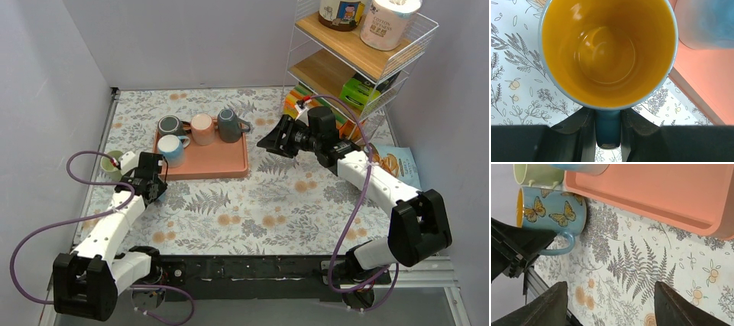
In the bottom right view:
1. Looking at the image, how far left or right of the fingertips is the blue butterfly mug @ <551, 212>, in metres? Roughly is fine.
Left 0.11 m
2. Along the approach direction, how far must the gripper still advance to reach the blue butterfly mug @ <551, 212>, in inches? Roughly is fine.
11 in
